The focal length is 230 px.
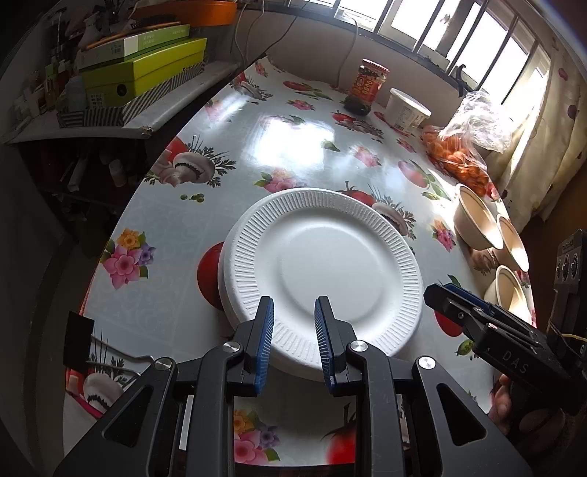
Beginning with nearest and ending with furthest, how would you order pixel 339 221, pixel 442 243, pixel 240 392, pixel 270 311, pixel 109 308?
pixel 240 392
pixel 270 311
pixel 109 308
pixel 339 221
pixel 442 243

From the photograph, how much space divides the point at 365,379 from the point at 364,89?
0.521 metres

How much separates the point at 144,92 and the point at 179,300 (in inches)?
14.26

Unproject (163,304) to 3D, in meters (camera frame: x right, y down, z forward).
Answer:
(-0.100, 0.046, 0.152)

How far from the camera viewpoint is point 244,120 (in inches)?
12.03

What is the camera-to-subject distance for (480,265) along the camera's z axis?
0.281 meters

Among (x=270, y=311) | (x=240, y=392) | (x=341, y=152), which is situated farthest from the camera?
(x=341, y=152)

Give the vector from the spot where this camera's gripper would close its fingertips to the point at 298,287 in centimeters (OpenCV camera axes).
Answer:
(0.6, -0.3, 4.4)

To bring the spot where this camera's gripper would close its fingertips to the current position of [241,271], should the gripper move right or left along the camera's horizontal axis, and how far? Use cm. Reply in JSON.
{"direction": "left", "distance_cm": 3.6}

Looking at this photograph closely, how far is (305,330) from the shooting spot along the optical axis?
0.496 feet

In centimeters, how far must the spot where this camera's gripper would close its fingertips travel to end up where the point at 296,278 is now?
5.0

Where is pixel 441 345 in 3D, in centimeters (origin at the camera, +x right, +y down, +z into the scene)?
(16.4, 10.8, 18.9)

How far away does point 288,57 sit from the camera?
50.3 centimetres

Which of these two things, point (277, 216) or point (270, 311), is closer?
point (270, 311)

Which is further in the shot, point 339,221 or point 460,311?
point 339,221

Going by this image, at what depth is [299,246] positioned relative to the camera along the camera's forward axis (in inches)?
7.74

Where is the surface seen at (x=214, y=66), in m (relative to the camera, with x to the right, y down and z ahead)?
(-0.224, -0.519, 0.466)

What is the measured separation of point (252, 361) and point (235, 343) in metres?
0.011

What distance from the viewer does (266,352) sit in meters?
0.085

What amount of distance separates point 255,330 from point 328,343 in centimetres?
3.1

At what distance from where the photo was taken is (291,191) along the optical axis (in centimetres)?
21.4

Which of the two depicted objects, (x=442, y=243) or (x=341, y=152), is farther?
(x=341, y=152)

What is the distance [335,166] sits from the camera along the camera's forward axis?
0.961 ft

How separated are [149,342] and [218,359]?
0.106 metres

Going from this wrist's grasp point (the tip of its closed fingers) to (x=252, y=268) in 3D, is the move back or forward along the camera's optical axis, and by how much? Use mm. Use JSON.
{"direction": "forward", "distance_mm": 34}

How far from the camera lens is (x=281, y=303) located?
0.527 ft

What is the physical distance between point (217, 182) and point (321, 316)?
18.7 cm
